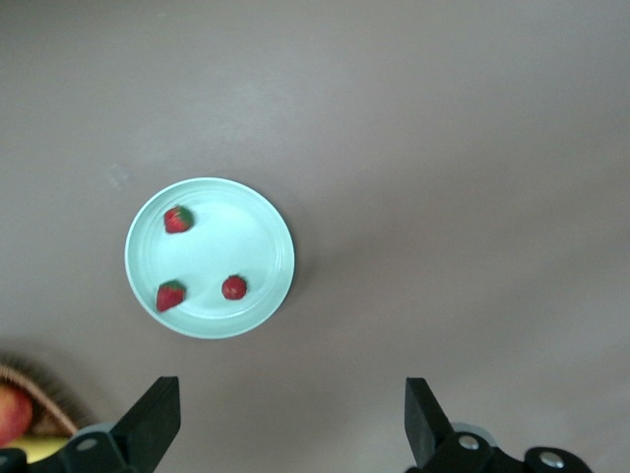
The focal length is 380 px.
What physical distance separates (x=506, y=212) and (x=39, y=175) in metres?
0.584

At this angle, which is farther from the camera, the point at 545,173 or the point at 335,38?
the point at 545,173

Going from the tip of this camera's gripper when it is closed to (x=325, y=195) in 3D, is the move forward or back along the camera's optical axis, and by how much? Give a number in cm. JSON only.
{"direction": "forward", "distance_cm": 31.7}

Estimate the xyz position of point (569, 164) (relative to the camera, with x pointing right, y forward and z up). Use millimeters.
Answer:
(340, 512, 104)

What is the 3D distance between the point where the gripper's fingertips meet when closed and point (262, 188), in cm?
33.6

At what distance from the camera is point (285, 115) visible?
1.499 feet

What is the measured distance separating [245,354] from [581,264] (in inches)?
19.34

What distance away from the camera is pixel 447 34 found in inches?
18.15

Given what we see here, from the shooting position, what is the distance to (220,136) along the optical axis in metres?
0.453

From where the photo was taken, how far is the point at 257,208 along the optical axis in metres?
0.462

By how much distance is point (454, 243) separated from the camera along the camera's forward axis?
1.689ft

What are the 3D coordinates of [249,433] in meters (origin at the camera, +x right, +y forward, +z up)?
(-0.096, 0.533, -0.270)

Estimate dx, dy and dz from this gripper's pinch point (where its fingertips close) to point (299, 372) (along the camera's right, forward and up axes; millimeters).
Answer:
(-15, 360, -119)

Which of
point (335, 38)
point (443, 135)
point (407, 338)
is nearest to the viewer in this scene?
point (335, 38)

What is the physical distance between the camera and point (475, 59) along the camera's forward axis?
1.544 ft

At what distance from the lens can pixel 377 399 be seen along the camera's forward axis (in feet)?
1.796

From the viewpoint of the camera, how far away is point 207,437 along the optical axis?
1.727 ft

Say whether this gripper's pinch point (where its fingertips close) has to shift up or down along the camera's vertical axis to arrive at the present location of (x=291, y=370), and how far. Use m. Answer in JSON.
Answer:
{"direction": "down", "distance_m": 0.115}

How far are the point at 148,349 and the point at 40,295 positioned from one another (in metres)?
0.143

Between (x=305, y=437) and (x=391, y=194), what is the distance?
36.3 cm

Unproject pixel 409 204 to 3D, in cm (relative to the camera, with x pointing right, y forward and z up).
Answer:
(12.0, 49.7, 4.7)

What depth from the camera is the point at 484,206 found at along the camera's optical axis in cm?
51.0

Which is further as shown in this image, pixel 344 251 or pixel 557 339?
pixel 557 339

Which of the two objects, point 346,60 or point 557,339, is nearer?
point 346,60

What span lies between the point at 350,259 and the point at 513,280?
23.8 cm

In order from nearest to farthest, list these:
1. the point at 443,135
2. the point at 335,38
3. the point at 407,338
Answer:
the point at 335,38
the point at 443,135
the point at 407,338

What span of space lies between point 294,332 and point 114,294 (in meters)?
0.233
